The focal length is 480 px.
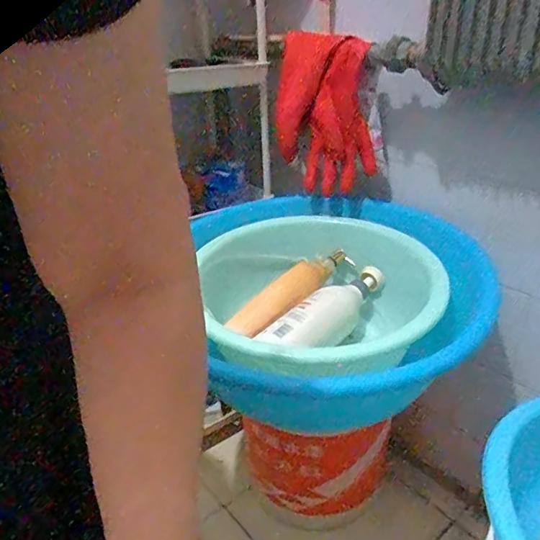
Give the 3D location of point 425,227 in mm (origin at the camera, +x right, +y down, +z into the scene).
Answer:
(247, -67, 764)

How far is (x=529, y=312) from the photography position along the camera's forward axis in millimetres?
700

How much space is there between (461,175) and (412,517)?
2.065 ft

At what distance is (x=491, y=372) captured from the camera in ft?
2.65

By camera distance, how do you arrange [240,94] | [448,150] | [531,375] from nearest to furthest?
[448,150] < [531,375] < [240,94]

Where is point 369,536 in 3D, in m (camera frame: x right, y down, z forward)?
(0.180, 0.484, 0.870)

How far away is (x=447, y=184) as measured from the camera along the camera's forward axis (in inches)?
28.09

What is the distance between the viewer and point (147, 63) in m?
0.28

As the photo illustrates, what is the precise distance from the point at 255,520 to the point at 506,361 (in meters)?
0.52

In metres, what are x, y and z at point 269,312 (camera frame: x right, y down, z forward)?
(-0.001, 0.073, 0.815)

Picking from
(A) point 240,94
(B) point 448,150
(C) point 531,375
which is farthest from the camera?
(A) point 240,94

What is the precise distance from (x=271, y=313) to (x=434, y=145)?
0.37 meters

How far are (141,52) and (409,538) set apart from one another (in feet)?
2.96

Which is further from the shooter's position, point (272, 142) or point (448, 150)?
point (272, 142)

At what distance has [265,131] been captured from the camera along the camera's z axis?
0.86 m

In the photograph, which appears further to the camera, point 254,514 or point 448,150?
point 254,514

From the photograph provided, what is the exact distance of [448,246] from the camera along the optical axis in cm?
74.4

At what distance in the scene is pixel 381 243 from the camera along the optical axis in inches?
30.05

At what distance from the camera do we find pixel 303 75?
2.567 ft

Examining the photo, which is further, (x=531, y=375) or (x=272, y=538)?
(x=272, y=538)

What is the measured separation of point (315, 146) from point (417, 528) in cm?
70.6

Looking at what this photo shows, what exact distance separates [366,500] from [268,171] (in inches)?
25.62

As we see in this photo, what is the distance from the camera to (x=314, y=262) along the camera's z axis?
0.78 metres
